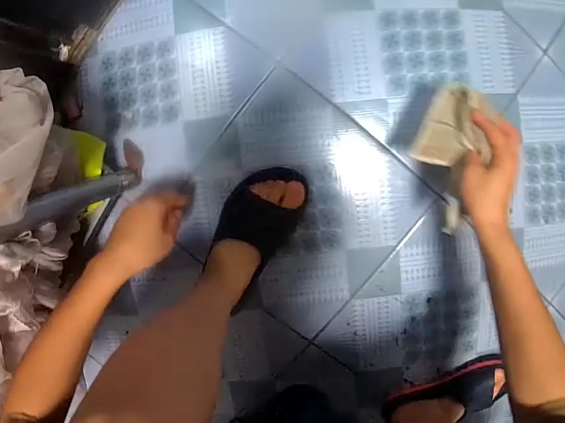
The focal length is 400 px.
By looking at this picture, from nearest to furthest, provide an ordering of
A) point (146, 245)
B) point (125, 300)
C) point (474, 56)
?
point (146, 245)
point (474, 56)
point (125, 300)

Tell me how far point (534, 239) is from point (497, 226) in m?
0.283

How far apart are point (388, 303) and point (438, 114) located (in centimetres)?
31.1

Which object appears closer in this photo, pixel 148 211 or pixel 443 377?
pixel 148 211

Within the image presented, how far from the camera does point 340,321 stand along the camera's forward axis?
613 millimetres

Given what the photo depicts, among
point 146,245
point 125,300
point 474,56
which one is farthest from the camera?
point 125,300

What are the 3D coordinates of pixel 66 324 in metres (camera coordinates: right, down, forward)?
(-0.221, 0.114, 0.353)

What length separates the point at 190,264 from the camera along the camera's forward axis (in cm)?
60.0

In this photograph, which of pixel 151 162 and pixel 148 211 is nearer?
pixel 148 211

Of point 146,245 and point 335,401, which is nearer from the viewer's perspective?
point 146,245

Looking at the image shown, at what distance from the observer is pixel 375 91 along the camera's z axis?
0.546 metres

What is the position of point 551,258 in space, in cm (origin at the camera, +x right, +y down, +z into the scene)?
(46.2, 8.2, 57.4)

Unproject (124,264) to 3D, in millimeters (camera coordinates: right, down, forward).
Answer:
(-166, 56, 396)

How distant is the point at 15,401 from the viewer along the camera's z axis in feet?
0.961

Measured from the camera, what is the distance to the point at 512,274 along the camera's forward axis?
343mm

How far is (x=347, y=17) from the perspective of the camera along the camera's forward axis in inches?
20.96

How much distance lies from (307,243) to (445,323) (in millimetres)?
269

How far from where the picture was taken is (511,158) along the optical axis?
1.278 ft

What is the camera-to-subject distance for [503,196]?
37.6 centimetres

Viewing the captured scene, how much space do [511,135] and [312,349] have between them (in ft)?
1.446

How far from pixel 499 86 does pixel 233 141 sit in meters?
0.417

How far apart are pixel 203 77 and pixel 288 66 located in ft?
0.416

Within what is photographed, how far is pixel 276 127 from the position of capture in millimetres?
570
